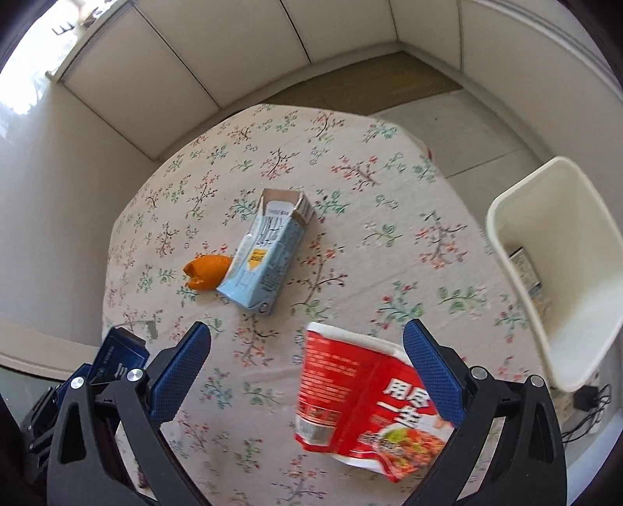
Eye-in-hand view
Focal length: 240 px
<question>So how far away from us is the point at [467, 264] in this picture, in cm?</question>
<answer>approximately 17.6 centimetres</answer>
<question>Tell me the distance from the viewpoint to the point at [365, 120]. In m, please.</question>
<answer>approximately 0.277 metres</answer>
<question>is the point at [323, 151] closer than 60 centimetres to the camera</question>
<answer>yep</answer>
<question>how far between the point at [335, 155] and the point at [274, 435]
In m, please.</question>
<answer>approximately 0.312 metres</answer>
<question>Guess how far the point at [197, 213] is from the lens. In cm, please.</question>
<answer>approximately 31.0 centimetres</answer>
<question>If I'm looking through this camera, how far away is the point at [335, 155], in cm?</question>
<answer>approximately 26.8 centimetres</answer>
